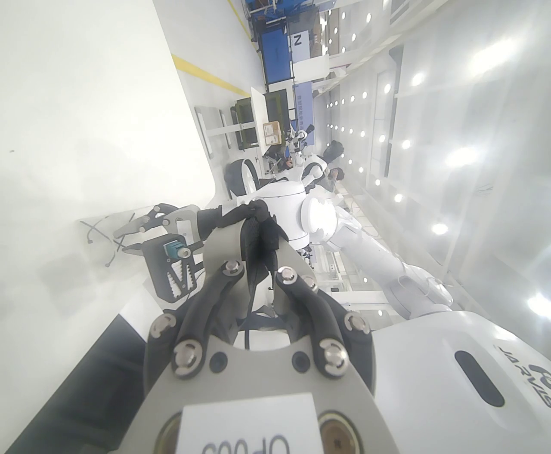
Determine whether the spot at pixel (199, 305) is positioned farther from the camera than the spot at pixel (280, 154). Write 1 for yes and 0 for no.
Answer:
0
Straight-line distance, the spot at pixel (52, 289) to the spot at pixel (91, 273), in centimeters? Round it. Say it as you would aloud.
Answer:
four centimetres
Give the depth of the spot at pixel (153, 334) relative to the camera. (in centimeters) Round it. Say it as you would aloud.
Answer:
seven centimetres
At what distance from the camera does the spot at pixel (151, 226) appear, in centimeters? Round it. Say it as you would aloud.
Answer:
twenty-seven centimetres
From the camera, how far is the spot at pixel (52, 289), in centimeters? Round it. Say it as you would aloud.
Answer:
twenty-two centimetres
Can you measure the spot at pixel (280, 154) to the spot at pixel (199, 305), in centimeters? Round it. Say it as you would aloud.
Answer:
three hundred seventy-nine centimetres
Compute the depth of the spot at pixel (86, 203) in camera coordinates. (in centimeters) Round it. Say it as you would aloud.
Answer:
twenty-six centimetres
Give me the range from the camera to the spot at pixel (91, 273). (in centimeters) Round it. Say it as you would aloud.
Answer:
twenty-six centimetres
